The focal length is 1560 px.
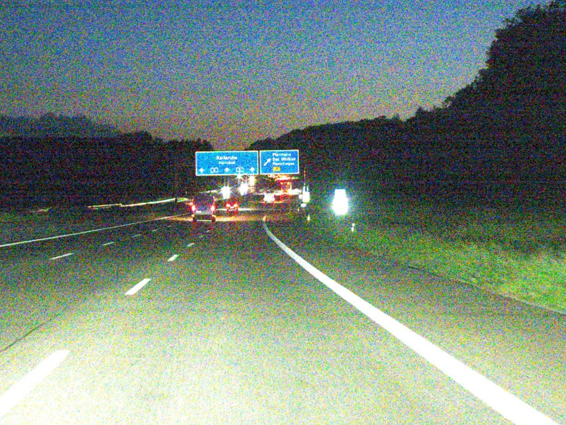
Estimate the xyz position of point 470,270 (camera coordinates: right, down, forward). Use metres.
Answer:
(4.61, 1.42, 38.63)

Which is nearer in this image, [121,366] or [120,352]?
[121,366]

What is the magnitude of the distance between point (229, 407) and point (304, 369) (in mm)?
3197

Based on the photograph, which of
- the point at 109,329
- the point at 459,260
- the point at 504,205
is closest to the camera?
the point at 109,329

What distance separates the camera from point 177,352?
1723 centimetres

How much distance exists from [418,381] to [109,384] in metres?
2.91

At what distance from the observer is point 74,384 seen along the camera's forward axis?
1384 centimetres

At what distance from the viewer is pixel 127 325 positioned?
21.2 meters

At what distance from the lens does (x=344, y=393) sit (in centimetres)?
1367

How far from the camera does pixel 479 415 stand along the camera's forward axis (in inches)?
481

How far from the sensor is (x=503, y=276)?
3534 centimetres

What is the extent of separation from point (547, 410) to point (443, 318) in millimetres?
11074

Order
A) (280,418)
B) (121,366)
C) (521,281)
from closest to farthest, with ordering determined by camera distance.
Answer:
(280,418) → (121,366) → (521,281)

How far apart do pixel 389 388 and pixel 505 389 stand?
41.2 inches

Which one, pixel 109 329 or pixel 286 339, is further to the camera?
pixel 109 329

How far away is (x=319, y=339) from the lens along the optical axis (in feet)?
62.9

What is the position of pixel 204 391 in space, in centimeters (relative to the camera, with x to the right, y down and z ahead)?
(-68, 155, 1355)

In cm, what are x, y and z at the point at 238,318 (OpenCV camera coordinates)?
(-65, 154, 2289)

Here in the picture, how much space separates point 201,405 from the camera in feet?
41.2

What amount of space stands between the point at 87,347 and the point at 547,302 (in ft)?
37.5

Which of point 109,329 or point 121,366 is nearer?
point 121,366

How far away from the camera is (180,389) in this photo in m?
13.7

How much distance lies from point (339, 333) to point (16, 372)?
6.23 metres
